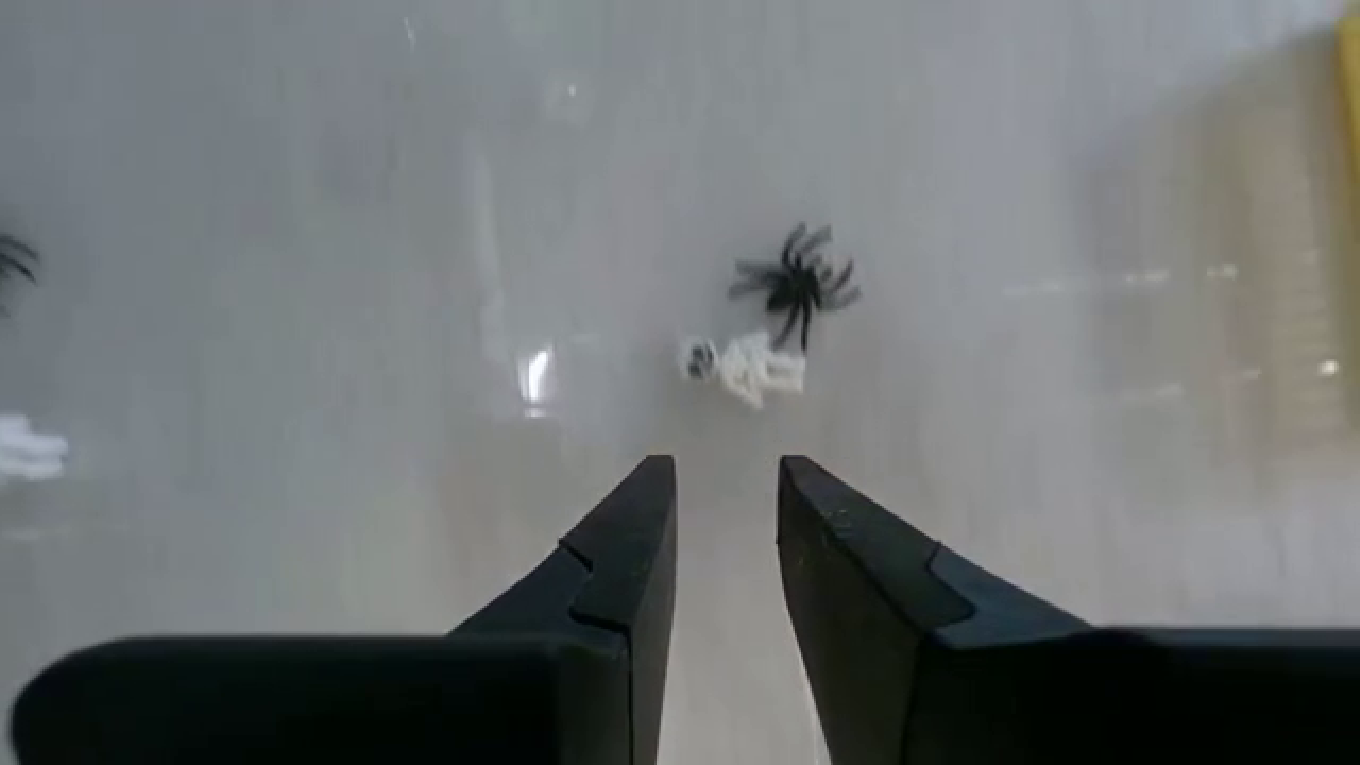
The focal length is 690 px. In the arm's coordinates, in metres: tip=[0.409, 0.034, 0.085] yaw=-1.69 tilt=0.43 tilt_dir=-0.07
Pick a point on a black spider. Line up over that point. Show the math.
Black spider: at (804, 285)
Where the gripper would land: (720, 466)
Gap right in the picture: about 0.023 m
Gap up in the picture: about 0.050 m
Picture right, in the arm's axes = (cos(yaw), sin(yaw)) = (cos(-1.69), sin(-1.69)) = (-0.119, -0.993)
Picture up, in the arm's axes = (-sin(yaw), cos(yaw)) = (0.993, -0.119)
Move = gap right * picture right + gap up * picture up = 0.023 * (-0.119, -0.993) + 0.050 * (0.993, -0.119) = (0.047, -0.029) m
Target = tip + move = (0.409, 0.034) + (0.047, -0.029) = (0.456, 0.005) m
Distance to move = sqrt(0.047^2 + (-0.029)^2) = 0.055 m
Lined up already (within 0.02 m)? 0.055 >= 0.02, so no
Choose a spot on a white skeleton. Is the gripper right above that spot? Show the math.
White skeleton: at (753, 368)
Where the gripper would land: (720, 466)
Gap right in the picture: about 0.008 m
Gap up in the picture: about 0.026 m
Picture right, in the arm's axes = (cos(yaw), sin(yaw)) = (cos(-1.69), sin(-1.69)) = (-0.119, -0.993)
Picture up, in the arm's axes = (-sin(yaw), cos(yaw)) = (0.993, -0.119)
Move = gap right * picture right + gap up * picture up = 0.008 * (-0.119, -0.993) + 0.026 * (0.993, -0.119) = (0.025, -0.011) m
Target = tip + move = (0.409, 0.034) + (0.025, -0.011) = (0.434, 0.023) m
Distance to move = sqrt(0.025^2 + (-0.011)^2) = 0.027 m
Lined up (within 0.02 m)? 0.027 >= 0.02, so no
